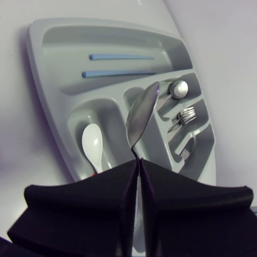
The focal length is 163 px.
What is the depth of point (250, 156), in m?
0.60
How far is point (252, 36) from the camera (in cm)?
43.5
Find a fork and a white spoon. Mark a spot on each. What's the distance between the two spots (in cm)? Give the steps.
Fork: at (185, 116), depth: about 36.5 cm
White spoon: at (93, 146), depth: about 17.1 cm
Offset across the image: about 15.8 cm
Depth offset = 36.5 - 17.1 = 19.4 cm
Distance = sqrt(offset across the image^2 + depth offset^2) = sqrt(15.8^2 + 19.4^2) = 25.0 cm
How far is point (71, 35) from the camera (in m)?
0.15
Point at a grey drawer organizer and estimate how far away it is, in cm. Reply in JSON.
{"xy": [104, 39], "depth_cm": 19.6}
